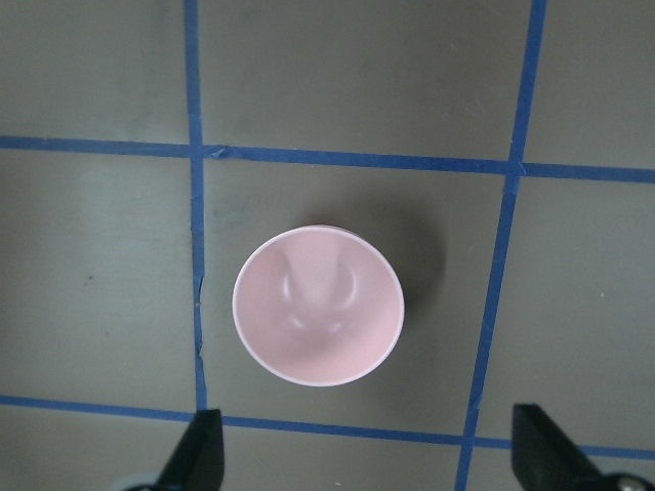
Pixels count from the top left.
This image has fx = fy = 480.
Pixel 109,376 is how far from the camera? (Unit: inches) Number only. 16.4
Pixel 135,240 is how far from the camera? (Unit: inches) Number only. 14.8
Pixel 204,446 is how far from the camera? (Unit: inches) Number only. 4.9
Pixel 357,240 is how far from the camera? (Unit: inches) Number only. 12.0
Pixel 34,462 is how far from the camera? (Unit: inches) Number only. 17.7
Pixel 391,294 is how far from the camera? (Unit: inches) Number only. 12.9
